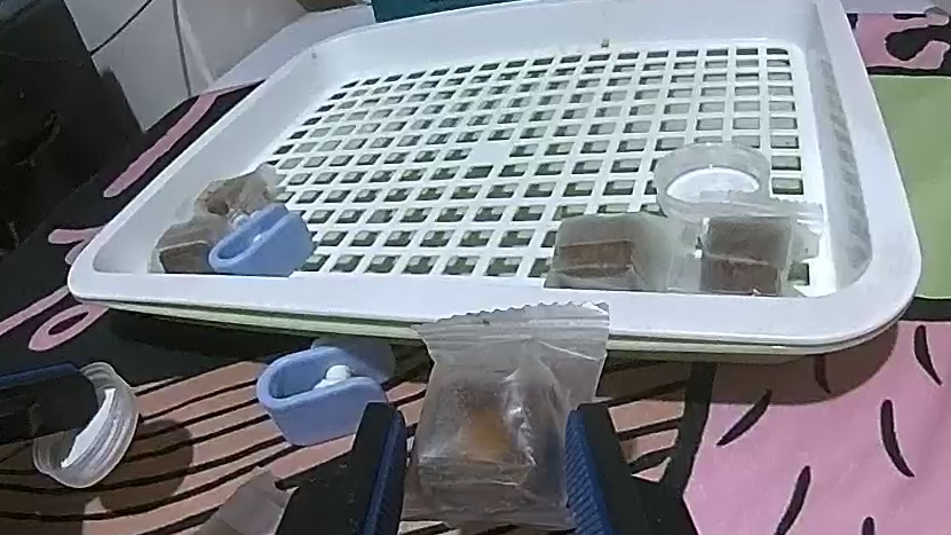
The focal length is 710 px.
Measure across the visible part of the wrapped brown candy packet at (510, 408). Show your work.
True span ~ 4.2 cm
Endpoints: (503, 523), (517, 307)
Apparent span = sqrt((517 - 503)**2 + (523 - 307)**2) = 216 px
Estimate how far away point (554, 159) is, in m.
0.29
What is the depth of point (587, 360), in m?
0.12
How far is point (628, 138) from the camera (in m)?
0.29
